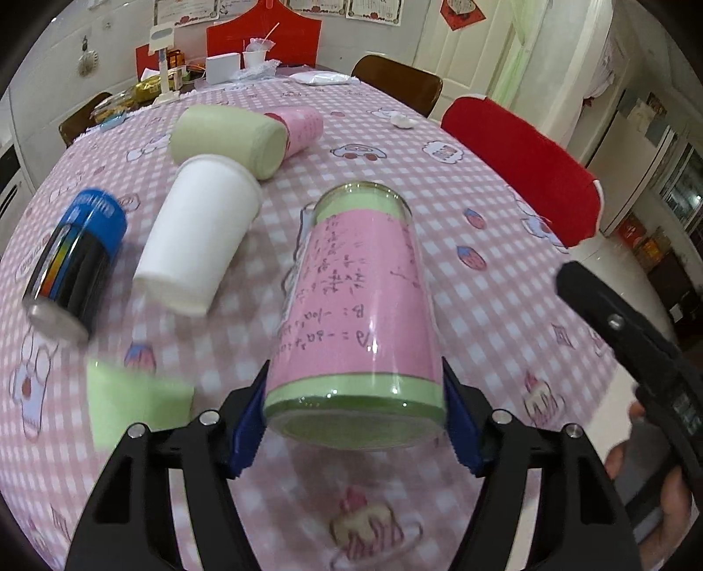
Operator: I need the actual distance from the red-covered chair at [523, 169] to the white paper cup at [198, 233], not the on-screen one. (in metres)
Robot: about 0.619 m
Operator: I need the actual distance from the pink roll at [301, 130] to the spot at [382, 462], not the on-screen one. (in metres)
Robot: about 0.299 m
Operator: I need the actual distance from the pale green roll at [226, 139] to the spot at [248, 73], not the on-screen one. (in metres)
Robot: about 0.565 m
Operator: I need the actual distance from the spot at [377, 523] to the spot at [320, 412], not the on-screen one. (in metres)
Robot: about 0.096 m
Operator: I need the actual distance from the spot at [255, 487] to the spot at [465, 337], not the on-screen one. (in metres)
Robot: about 0.165 m
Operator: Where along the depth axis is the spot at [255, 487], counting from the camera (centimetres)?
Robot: about 10.8 cm
